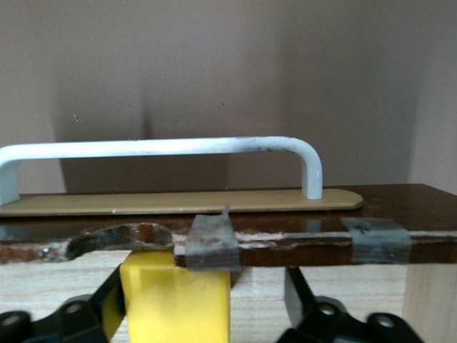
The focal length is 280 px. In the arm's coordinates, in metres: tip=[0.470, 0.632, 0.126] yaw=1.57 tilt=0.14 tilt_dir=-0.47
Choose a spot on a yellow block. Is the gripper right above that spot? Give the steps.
Yellow block: pixel (175, 304)
Going straight down, the gripper lands at: (212, 273)
Offset right in the image ≈ -0.013 m
Offset up in the image ≈ 0.006 m, after correcting for the viewing angle (in raw pixels, the point is below the landing spot)
Image right, in the arm's axes = (cos(yaw), sin(yaw)) = (cos(1.57), sin(1.57)) = (0.001, 1.000)
Image up, in the arm's axes = (-sin(yaw), cos(yaw)) = (-1.000, 0.001)
Move = offset right × image right + offset up × image up = -0.013 × (0.001, 1.000) + 0.006 × (-1.000, 0.001) = (-0.006, -0.013) m
New position = tip + move = (0.470, 0.632) + (-0.006, -0.013) = (0.464, 0.619) m
Length of the move = √((-0.006)² + (-0.013)²) = 0.014 m
Lined up (within 0.02 m)? 0.014 < 0.02, so yes
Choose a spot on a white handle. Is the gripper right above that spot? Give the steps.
White handle: pixel (13, 153)
Going straight down, the gripper lands at: (212, 273)
Offset right in the image ≈ -0.095 m
Offset up in the image ≈ 0.075 m
Image right, in the arm's axes = (cos(yaw), sin(yaw)) = (cos(1.57), sin(1.57)) = (0.001, 1.000)
Image up, in the arm's axes = (-sin(yaw), cos(yaw)) = (-1.000, 0.001)
Move = offset right × image right + offset up × image up = -0.095 × (0.001, 1.000) + 0.075 × (-1.000, 0.001) = (-0.075, -0.095) m
New position = tip + move = (0.470, 0.632) + (-0.075, -0.095) = (0.395, 0.537) m
Length of the move = √((-0.075)² + (-0.095)²) = 0.121 m
Lined up (within 0.02 m)? 0.121 ≥ 0.02, so no
